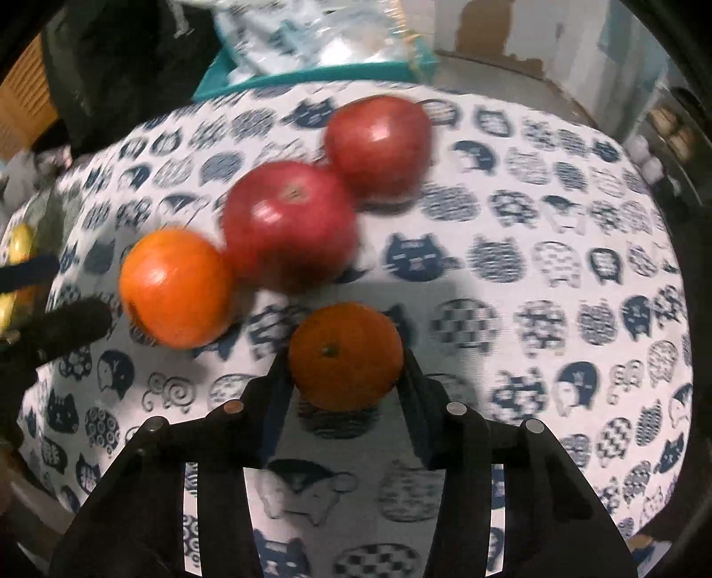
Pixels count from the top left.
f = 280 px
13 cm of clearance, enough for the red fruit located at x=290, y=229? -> Yes.
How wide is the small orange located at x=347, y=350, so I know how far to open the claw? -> Around 4.2 cm.
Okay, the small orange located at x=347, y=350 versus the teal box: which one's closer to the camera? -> The small orange.
